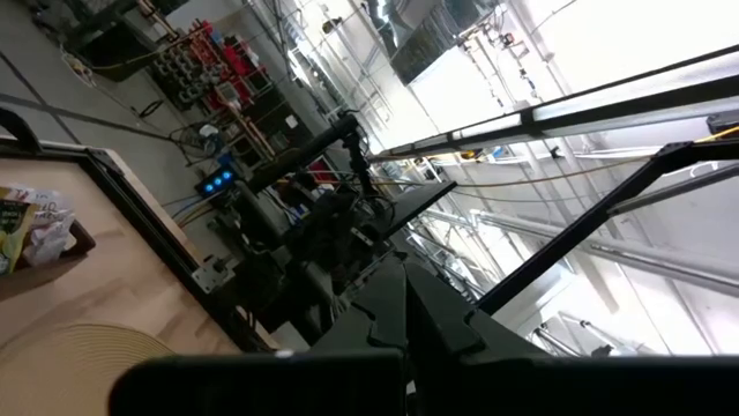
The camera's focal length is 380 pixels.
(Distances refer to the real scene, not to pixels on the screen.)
Measure the straight-line distance from the point at (152, 322) to the point at (446, 56). Answer: 3.13 meters
Looking at this photo, what's the depth of the point at (446, 143)? Answer: 3.01 meters
Guess how far the point at (102, 99) is from the lens. Answer: 2.90 meters
